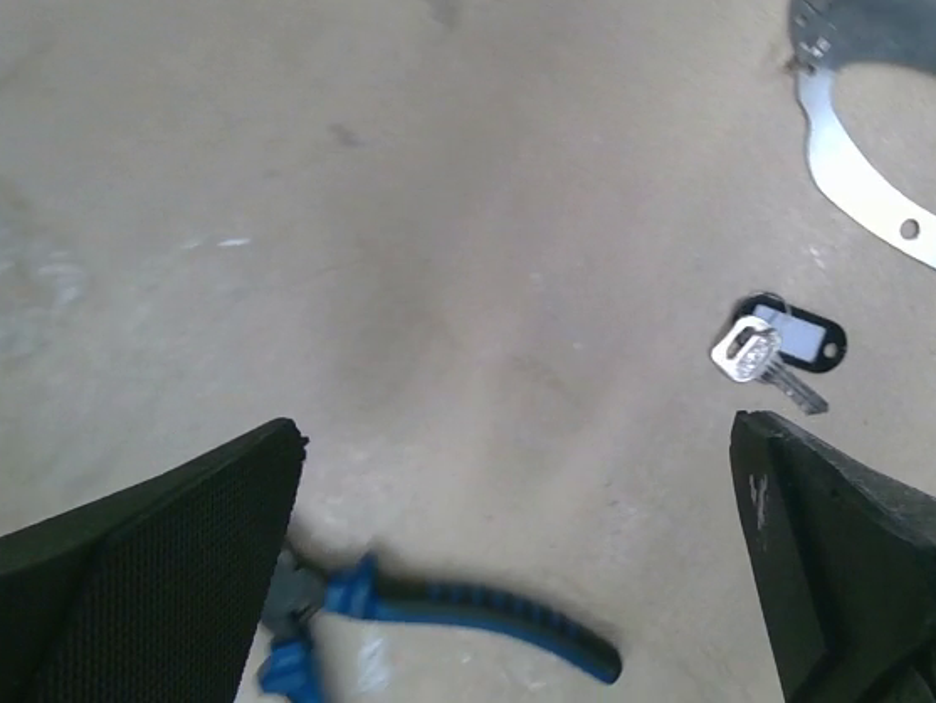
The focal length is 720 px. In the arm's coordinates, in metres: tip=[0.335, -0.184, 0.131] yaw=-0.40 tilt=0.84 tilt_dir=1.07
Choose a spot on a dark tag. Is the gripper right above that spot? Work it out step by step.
Dark tag: pixel (810, 340)
Where the gripper would land: (503, 370)
Gap right in the picture ≈ 0.119 m
Gap up in the picture ≈ 0.010 m
Picture right, in the arm's axes = (cos(yaw), sin(yaw)) = (cos(-0.40), sin(-0.40)) = (0.921, -0.389)
Picture up, in the arm's axes = (-sin(yaw), cos(yaw)) = (0.389, 0.921)
Move = gap right · picture right + gap up · picture up = 0.119 · (0.921, -0.389) + 0.010 · (0.389, 0.921) = (0.113, -0.037) m
Target = tip + move = (0.335, -0.184) + (0.113, -0.037) = (0.448, -0.221) m
Distance to move = √(0.113² + (-0.037)²) = 0.119 m
Lined up (within 0.02 m)? 0.119 ≥ 0.02, so no
